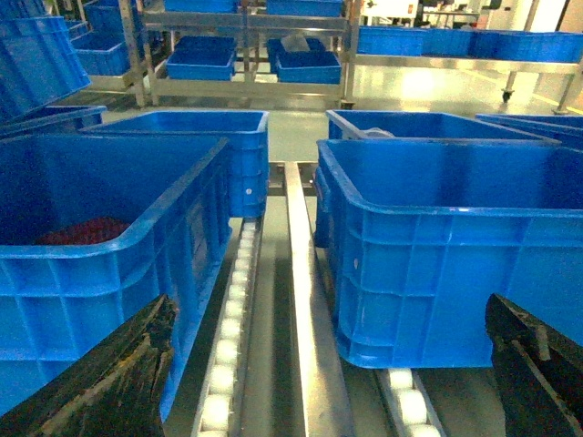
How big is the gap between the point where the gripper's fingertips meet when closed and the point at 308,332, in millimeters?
308

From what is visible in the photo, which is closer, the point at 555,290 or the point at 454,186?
the point at 555,290

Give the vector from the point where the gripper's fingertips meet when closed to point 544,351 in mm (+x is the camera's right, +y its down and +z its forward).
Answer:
(42, 3, -23)

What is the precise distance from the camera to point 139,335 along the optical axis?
83 millimetres

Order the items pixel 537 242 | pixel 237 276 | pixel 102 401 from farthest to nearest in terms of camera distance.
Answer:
1. pixel 237 276
2. pixel 537 242
3. pixel 102 401

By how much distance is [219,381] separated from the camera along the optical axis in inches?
13.65

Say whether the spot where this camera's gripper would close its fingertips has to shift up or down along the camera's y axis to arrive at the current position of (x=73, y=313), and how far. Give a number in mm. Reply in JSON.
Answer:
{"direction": "down", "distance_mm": 30}

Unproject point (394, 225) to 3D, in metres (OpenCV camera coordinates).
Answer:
(0.073, -0.002, 0.287)

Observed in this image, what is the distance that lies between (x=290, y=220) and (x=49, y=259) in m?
0.467

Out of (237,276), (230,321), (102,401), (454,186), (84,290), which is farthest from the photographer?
(454,186)

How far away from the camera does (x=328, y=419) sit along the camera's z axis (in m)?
0.302

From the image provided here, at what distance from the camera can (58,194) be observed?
24.39 inches

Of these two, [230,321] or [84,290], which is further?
[230,321]

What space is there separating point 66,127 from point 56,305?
2.482ft

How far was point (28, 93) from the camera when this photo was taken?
2.403ft

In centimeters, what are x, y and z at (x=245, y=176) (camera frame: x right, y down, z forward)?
(-10.0, -9.3, 66.2)

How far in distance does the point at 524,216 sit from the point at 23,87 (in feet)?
2.903

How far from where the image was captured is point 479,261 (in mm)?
303

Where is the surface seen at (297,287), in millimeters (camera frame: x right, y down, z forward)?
(-5, 76, 470)

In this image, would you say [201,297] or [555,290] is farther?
[201,297]

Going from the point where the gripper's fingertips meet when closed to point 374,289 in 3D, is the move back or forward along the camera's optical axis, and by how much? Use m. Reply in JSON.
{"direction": "forward", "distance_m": 0.213}

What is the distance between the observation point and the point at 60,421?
0.064 meters

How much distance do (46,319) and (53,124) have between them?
70.1cm

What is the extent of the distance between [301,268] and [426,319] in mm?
221

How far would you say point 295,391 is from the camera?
13.43 inches

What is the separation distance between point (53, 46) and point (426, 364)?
3.264 feet

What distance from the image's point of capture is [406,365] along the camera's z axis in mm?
346
